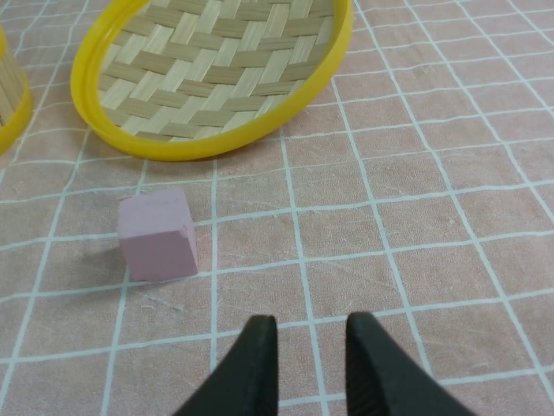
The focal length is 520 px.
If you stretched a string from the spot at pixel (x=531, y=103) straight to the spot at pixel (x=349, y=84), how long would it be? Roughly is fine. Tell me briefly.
The distance is about 0.14 meters.
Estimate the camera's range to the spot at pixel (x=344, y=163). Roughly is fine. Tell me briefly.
Looks like 0.35 meters.
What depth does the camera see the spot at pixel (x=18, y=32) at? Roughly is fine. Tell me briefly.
Around 0.56 meters.
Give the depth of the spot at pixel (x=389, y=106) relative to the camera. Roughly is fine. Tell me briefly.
Somewhere near 0.39 meters.
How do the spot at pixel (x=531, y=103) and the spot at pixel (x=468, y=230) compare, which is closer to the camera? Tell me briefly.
It looks like the spot at pixel (x=468, y=230) is nearer.
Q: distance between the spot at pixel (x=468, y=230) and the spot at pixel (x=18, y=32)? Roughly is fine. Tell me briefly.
About 0.51 meters.
